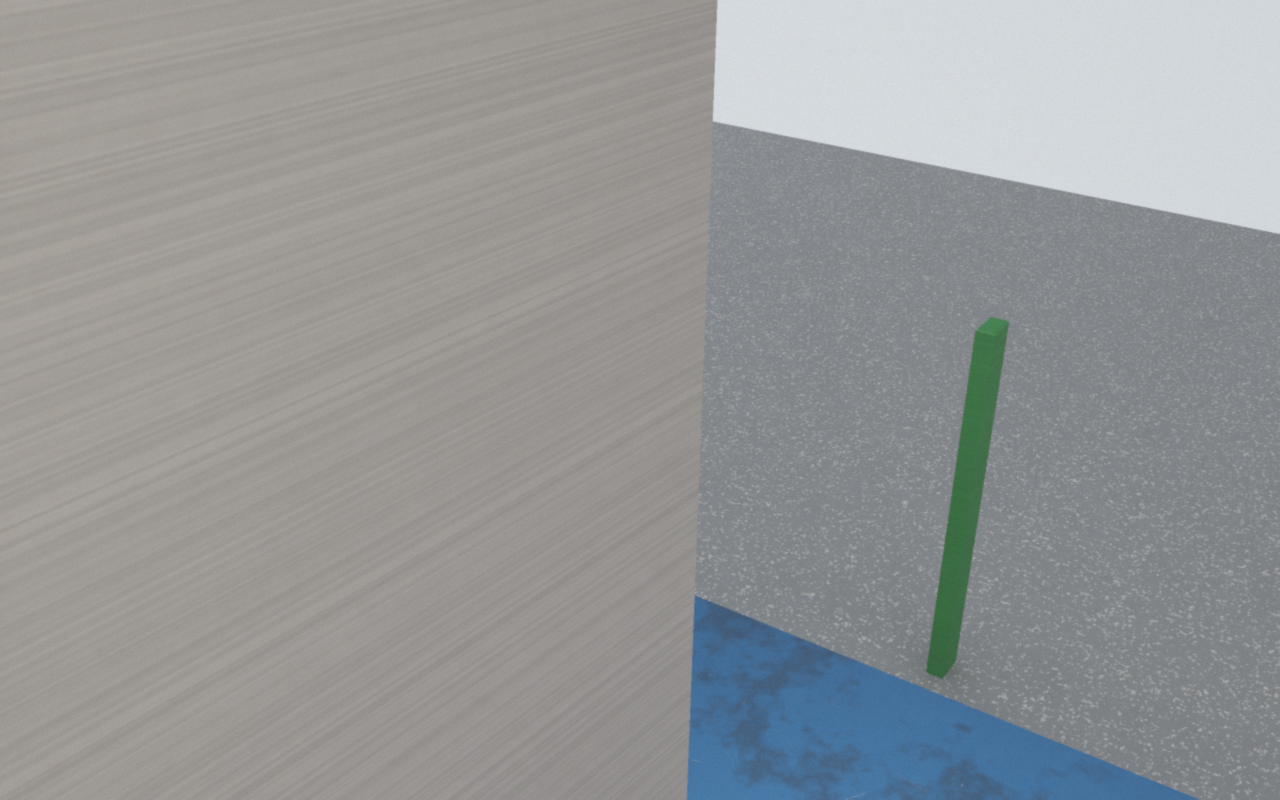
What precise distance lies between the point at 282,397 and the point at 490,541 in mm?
75

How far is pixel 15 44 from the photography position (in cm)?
18.2

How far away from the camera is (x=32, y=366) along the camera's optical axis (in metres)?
0.199

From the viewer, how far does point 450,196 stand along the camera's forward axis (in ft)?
0.839

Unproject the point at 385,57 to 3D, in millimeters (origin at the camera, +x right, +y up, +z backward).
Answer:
(-45, 60, -233)

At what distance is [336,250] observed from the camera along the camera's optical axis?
0.781ft

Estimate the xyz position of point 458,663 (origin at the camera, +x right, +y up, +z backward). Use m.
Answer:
(-0.042, -0.060, -0.304)

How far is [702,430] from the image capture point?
121.79 inches

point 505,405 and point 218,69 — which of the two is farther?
point 505,405

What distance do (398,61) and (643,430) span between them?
0.127m

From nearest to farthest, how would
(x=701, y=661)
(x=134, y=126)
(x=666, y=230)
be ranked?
1. (x=134, y=126)
2. (x=666, y=230)
3. (x=701, y=661)

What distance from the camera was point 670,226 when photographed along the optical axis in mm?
315

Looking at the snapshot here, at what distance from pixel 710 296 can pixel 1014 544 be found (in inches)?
53.33

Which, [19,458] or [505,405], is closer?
[19,458]

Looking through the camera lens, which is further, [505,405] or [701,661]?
[701,661]

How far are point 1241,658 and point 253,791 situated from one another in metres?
2.444

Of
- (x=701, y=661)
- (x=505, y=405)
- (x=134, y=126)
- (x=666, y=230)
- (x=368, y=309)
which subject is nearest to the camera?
(x=134, y=126)

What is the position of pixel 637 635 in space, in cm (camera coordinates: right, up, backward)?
(-0.1, -6.4, -36.3)

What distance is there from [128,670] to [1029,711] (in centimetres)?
220.9

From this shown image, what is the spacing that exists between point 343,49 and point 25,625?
0.108m

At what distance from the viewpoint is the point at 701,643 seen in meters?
0.974

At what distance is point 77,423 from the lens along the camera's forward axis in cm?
20.8

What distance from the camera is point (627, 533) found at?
1.124 ft
